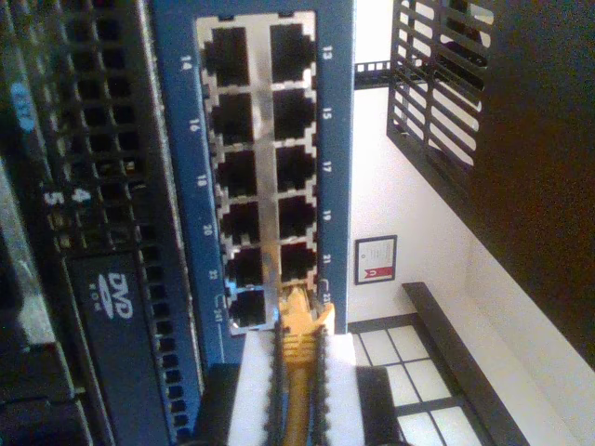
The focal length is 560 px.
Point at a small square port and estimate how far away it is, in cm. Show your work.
Location: (246, 310)
Opposite edges: (229, 308), (264, 308)
Size in pixels = 264 - 229 = 35 px
Real size ~ 1.0 cm
Distance = focal length * real size / size in pixels = 560 * 1.0 / 35 = 16.0 cm
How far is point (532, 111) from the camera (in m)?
0.32
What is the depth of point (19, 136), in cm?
10.8
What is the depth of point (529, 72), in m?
0.32
